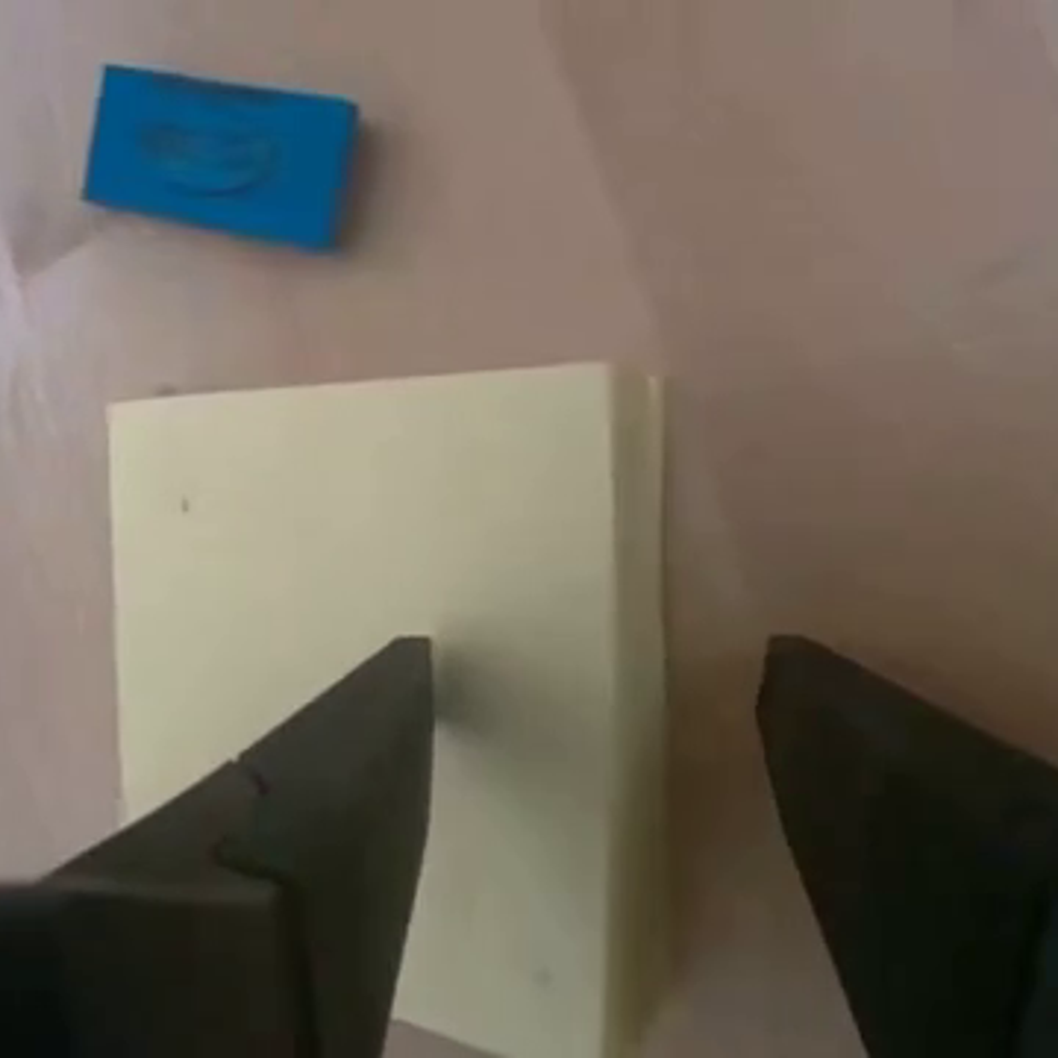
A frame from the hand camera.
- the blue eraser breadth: 1.8 centimeters
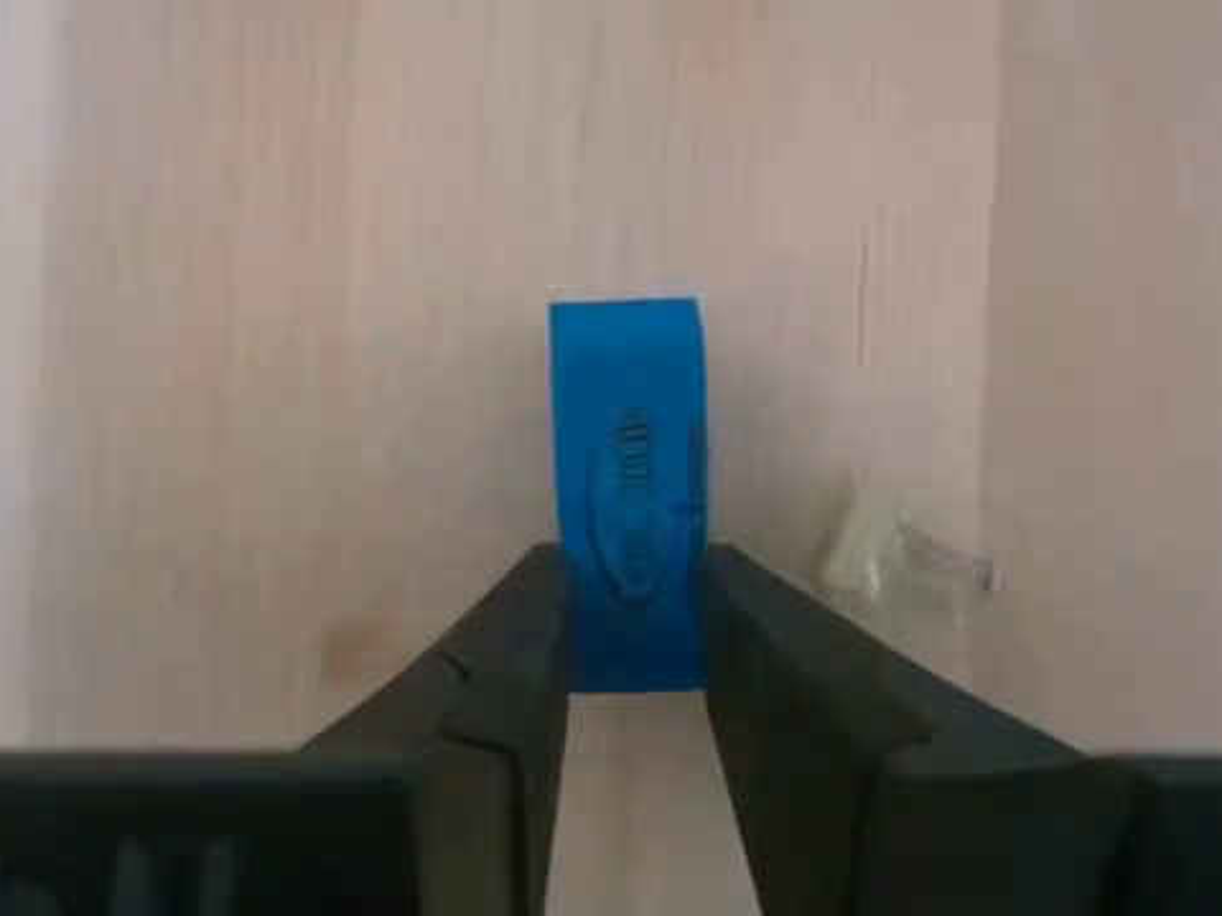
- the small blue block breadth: 1.8 centimeters
